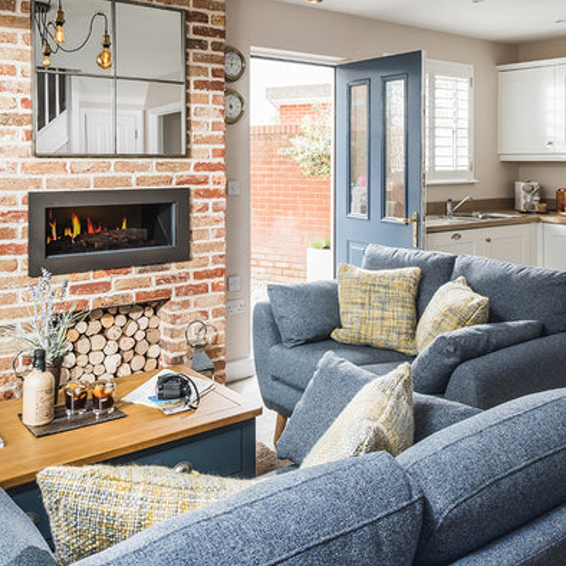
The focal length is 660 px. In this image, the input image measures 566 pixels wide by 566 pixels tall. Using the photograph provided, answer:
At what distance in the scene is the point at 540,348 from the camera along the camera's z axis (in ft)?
8.95

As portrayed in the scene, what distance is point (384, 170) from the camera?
4653mm

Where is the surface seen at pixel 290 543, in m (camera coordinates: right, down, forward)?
(0.01, 0.35, 0.93)

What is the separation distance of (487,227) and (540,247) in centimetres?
65

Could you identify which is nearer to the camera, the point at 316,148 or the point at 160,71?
the point at 160,71

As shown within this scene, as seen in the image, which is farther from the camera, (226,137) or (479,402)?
(226,137)

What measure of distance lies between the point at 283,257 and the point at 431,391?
4.69 meters

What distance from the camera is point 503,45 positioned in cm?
604

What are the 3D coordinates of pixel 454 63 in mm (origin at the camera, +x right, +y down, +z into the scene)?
(1471, -1877, 5559)

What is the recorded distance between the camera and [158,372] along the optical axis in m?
2.84

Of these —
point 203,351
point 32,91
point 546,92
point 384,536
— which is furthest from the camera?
point 546,92

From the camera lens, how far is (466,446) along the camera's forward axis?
121 cm

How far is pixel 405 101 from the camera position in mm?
4365

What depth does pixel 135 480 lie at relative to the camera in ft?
3.72

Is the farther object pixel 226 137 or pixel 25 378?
pixel 226 137

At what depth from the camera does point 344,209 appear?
198 inches

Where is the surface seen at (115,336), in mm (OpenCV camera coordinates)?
(-968, 307, 3850)

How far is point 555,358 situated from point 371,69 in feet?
8.56

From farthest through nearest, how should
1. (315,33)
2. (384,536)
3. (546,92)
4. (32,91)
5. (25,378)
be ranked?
(546,92) → (315,33) → (32,91) → (25,378) → (384,536)

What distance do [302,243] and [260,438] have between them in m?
3.87

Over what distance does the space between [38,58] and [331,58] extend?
225 centimetres

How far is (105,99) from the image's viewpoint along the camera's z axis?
3.46 metres

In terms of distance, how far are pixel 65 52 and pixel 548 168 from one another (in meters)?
4.51
